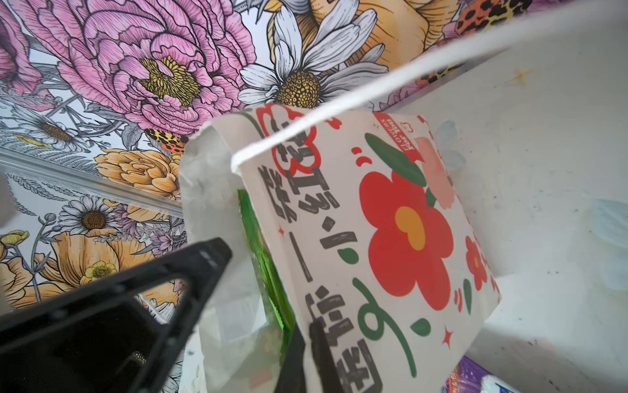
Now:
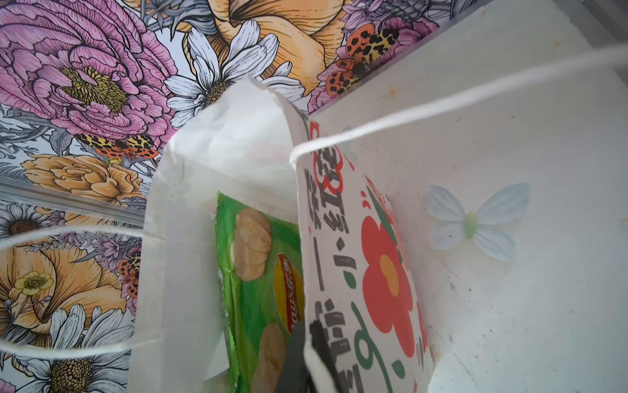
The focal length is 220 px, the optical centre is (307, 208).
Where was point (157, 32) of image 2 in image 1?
[243, 14]
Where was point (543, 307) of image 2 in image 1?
out of view
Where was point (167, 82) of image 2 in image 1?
[242, 71]
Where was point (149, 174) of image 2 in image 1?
hidden
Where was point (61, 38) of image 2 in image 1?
[145, 26]
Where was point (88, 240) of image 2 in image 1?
[146, 233]
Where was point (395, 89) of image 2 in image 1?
[526, 73]
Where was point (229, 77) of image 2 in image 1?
[309, 64]
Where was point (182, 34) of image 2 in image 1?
[269, 15]
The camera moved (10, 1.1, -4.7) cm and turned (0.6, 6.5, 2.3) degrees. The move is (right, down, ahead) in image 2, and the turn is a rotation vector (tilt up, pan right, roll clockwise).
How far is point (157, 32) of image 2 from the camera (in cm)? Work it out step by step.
Match in image 1: (243, 14)
Lens distortion: small, but non-square pixels can throw off triangulation
Estimated depth: about 33.9 cm
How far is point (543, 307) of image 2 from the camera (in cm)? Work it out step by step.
Match in image 1: out of view, so can't triangulate
Estimated depth: about 21.8 cm
